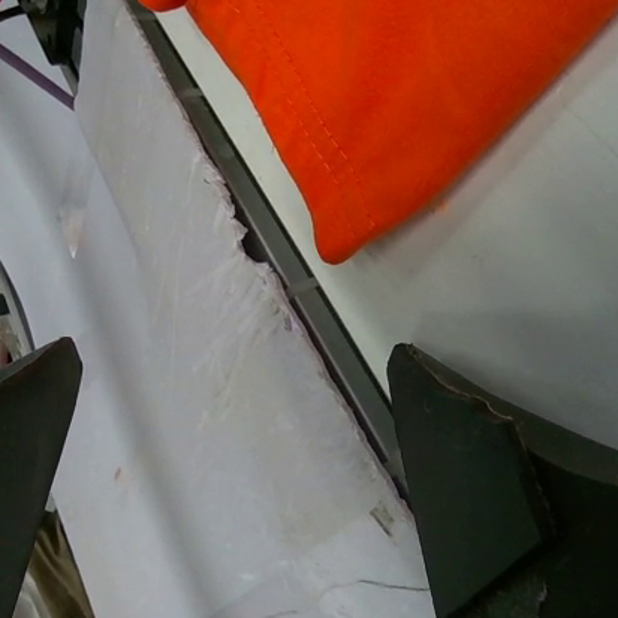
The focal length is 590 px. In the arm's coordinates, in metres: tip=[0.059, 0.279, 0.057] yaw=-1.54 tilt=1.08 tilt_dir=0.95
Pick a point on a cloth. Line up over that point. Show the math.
Cloth: pixel (388, 47)
Where the gripper would land: (360, 323)
Gap right in the image ≈ 0.014 m
Gap up in the image ≈ 0.074 m
Image right, in the arm's axes = (cos(yaw), sin(yaw)) = (cos(-1.54), sin(-1.54)) = (0.031, -1.000)
Image up, in the arm's axes = (-sin(yaw), cos(yaw)) = (1.000, 0.031)
Move = gap right × image right + gap up × image up = 0.014 × (0.031, -1.000) + 0.074 × (1.000, 0.031) = (0.074, -0.012) m
Goal = tip + move = (0.059, 0.279) + (0.074, -0.012) = (0.133, 0.267) m
Length of the move = √(0.074² + (-0.012)²) = 0.075 m
Lined up already (within 0.02 m)? 0.075 ≥ 0.02, so no
